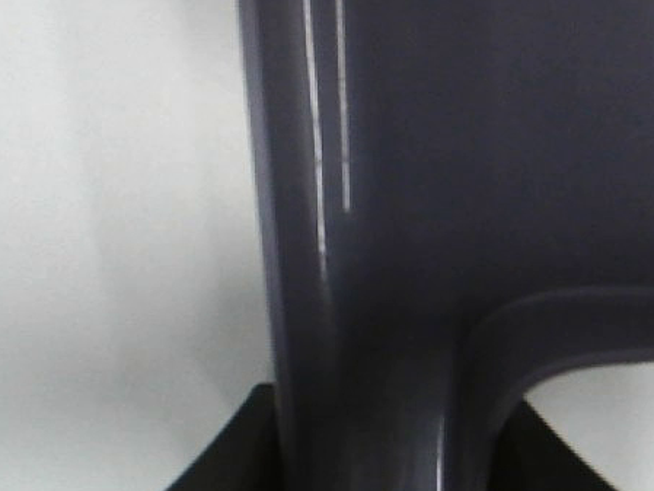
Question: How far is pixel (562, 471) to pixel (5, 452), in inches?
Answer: About 4.1 inches.

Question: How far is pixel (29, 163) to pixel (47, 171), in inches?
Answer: About 0.1 inches.

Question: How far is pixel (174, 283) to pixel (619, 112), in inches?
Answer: About 3.1 inches.

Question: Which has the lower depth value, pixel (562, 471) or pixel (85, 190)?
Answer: It's pixel (562, 471).

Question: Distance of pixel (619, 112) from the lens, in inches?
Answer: Approximately 4.2 inches.

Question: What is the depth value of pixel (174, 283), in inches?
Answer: Somewhere near 5.0 inches.

